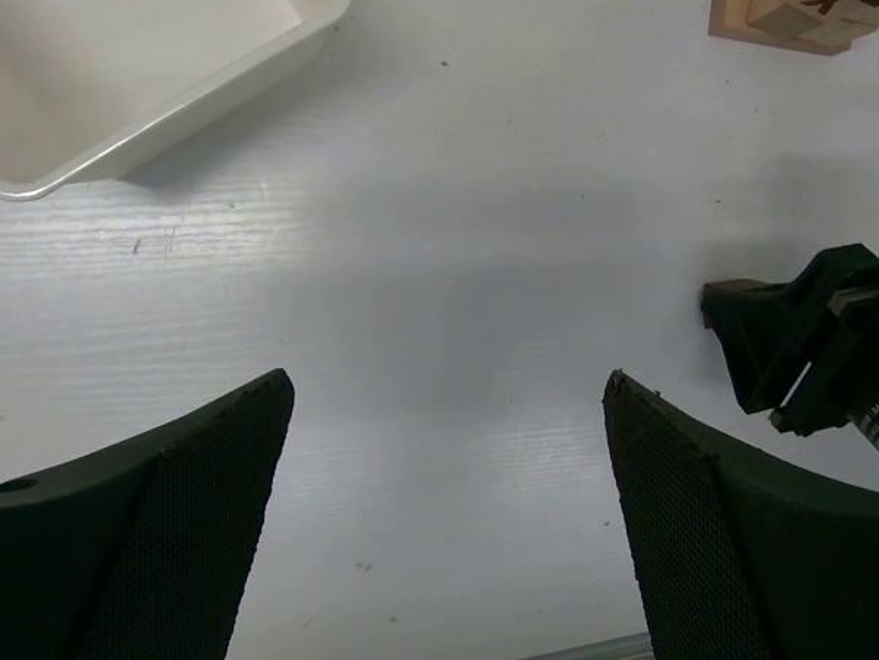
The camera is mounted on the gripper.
Identify whether the brown block at (732, 2) is left or right of the gripper in the image. Right, as far as I can tell.
sideways offset the white tray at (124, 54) vs gripper 0.155 m to the left.
how far till the fingertips are even with the white tray That'd be 0.178 m.
